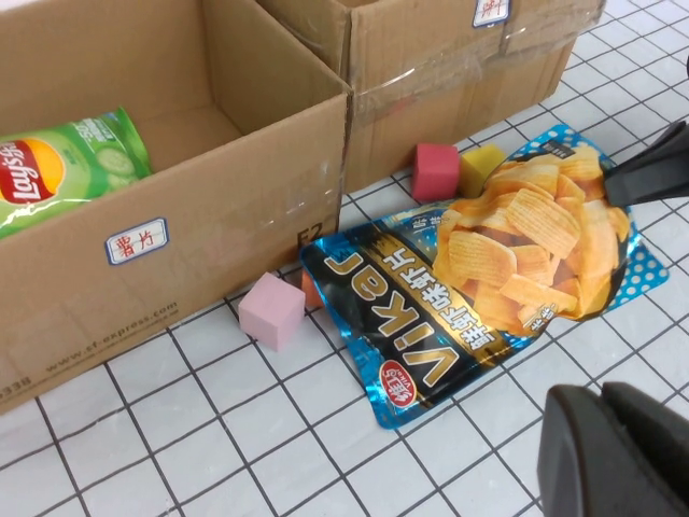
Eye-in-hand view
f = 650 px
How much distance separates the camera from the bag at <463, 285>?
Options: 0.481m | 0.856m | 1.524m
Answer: 0.481m
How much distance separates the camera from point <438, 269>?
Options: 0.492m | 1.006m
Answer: 0.492m
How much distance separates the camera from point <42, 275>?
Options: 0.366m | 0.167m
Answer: 0.366m
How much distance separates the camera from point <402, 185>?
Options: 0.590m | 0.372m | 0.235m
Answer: 0.590m
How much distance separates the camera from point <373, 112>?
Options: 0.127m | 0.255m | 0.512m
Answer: 0.512m
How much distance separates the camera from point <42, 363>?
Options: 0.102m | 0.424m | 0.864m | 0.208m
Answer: 0.424m
